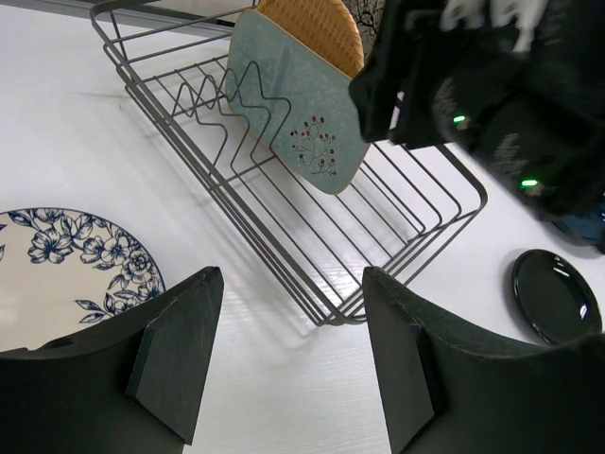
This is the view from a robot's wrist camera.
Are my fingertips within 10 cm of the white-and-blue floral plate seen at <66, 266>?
No.
